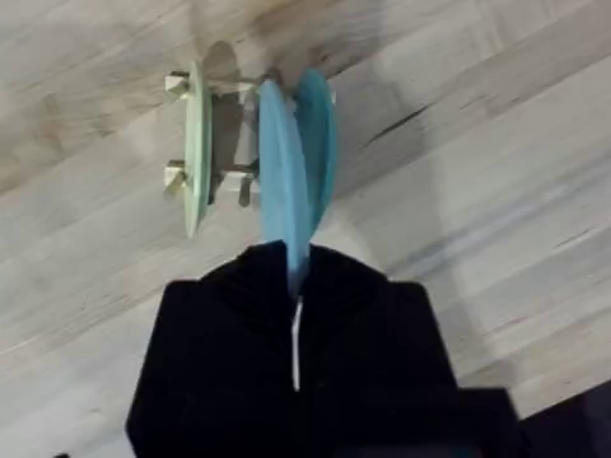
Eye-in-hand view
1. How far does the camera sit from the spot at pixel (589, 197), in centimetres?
41.7 cm.
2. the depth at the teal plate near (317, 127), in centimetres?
26.9 cm.
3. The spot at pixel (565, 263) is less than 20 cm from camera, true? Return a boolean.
False
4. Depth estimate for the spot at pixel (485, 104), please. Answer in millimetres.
378 mm.
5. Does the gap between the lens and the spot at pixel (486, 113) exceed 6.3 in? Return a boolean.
True
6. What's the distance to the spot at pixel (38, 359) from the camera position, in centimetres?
42.2 cm.
